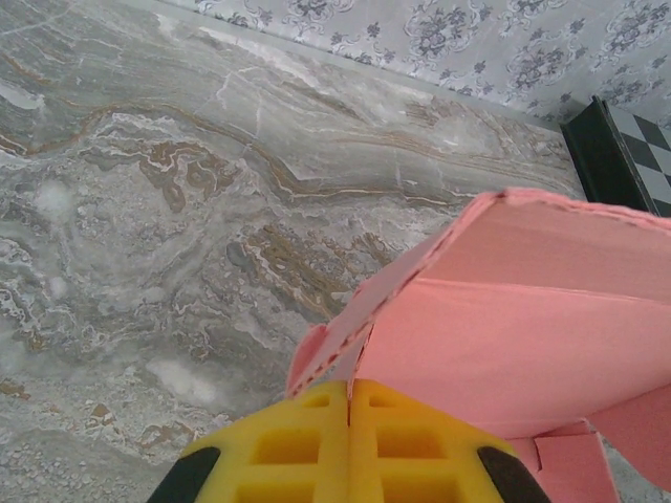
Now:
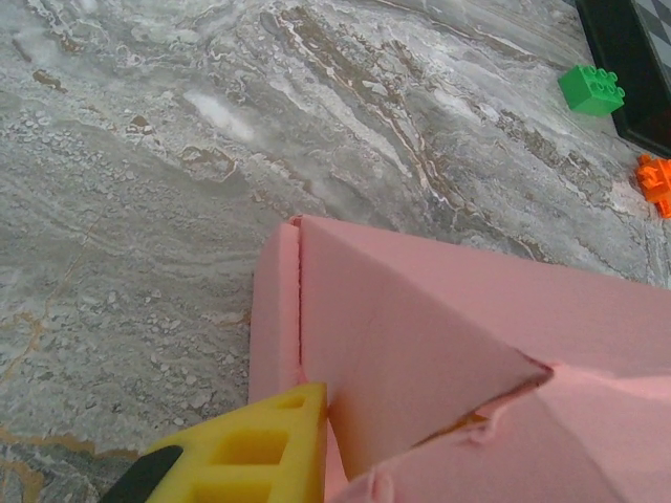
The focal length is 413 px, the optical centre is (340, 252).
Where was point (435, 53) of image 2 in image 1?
[410, 235]
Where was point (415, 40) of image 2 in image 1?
[389, 226]
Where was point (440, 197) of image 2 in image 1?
hidden
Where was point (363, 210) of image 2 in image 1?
hidden
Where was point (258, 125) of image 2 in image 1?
[220, 380]
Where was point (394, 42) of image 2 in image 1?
[366, 235]
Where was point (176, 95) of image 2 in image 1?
[138, 369]
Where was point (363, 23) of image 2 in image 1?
[333, 223]
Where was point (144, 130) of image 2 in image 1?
[104, 420]
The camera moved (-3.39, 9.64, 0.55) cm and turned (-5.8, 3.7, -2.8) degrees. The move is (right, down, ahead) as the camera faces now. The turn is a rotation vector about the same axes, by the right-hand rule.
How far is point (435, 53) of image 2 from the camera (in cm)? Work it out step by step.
In image 1: (410, 235)
Lens distortion: small
Without the rotation = (410, 235) rotated by (5.8, -3.7, 2.8) degrees = (385, 196)
Disparity in y = 196 - 53 = 143 px
Pixels from centre = 196 - 252 = -56 px
Depth = (focal length × move down - pixels from centre × move ahead) / disparity = (413 × 9.64 - (-56) × 0.55) / 143 = (3981.32 - (-30.8)) / 143 = 4012.12 / 143 = 28.1 cm
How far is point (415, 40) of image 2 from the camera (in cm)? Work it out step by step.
In image 1: (389, 226)
Lens distortion: small
Without the rotation = (389, 226) rotated by (5.8, -3.7, 2.8) degrees = (365, 186)
Disparity in y = 186 - 40 = 146 px
Pixels from centre = 186 - 252 = -66 px
Depth = (focal length × move down - pixels from centre × move ahead) / disparity = (413 × 9.64 - (-66) × 0.55) / 146 = (3981.32 - (-36.3)) / 146 = 4017.62 / 146 = 27.5 cm
